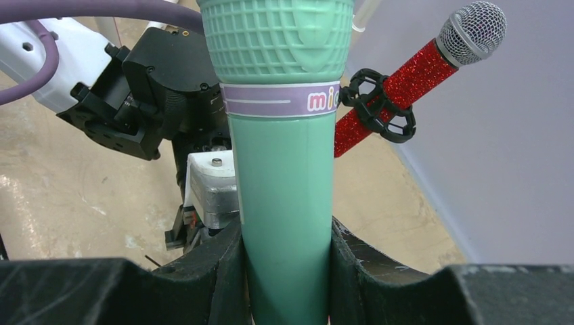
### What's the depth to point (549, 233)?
Somewhere near 0.511 metres.

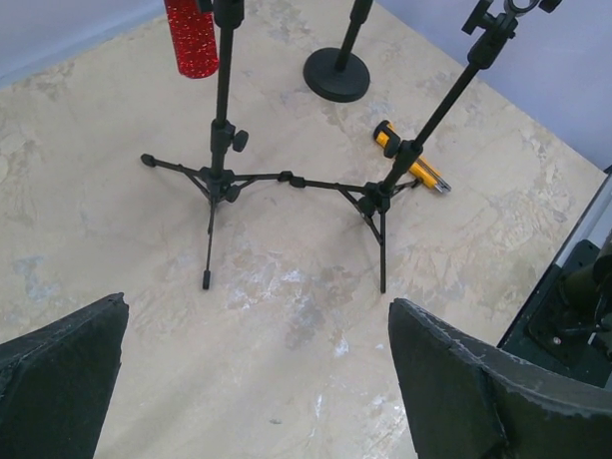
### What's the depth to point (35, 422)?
Somewhere near 0.086 metres.

